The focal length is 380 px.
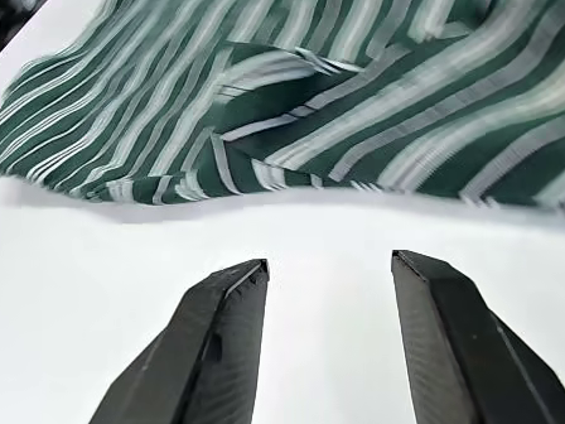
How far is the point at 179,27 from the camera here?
1.098 ft

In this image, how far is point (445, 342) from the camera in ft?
0.194

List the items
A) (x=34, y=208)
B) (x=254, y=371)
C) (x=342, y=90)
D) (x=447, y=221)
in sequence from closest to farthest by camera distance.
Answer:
(x=254, y=371), (x=447, y=221), (x=342, y=90), (x=34, y=208)

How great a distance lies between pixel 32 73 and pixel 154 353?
16.11 inches

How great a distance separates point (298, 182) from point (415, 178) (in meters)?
0.056

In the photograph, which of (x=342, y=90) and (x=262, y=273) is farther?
(x=342, y=90)

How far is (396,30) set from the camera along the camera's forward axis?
0.674 feet

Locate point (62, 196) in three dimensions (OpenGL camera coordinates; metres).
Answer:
(-0.151, 0.010, -0.271)

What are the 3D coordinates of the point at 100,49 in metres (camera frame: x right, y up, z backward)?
(-0.166, 0.147, -0.375)

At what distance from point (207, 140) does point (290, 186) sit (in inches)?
2.07

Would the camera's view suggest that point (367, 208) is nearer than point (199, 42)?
Yes

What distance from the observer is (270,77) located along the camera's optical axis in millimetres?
188

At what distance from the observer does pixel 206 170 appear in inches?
8.06

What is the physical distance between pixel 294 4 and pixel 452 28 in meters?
0.117

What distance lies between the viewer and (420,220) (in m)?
0.148

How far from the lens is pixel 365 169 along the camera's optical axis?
0.170 m

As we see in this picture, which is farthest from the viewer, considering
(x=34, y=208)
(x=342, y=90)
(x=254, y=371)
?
(x=34, y=208)

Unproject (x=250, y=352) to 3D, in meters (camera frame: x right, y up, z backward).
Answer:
(-0.007, -0.030, -0.079)

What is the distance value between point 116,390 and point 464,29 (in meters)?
0.202

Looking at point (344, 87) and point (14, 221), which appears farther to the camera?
point (14, 221)

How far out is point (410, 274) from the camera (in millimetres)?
78

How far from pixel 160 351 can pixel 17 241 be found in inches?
9.89

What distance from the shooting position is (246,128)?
19.5cm
